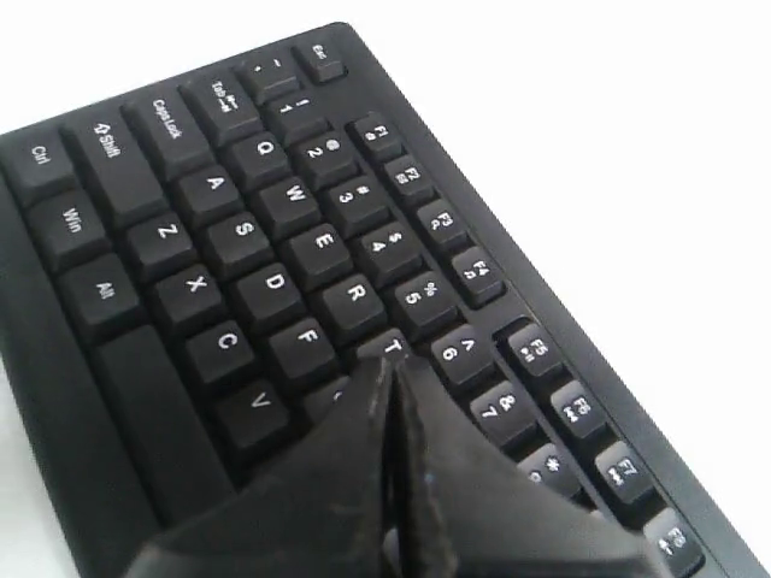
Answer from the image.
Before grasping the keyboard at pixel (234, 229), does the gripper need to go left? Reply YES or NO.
YES
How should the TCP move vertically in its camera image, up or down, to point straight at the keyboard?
up
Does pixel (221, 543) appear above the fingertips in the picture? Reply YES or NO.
NO
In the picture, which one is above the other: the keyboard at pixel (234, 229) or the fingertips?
the keyboard at pixel (234, 229)
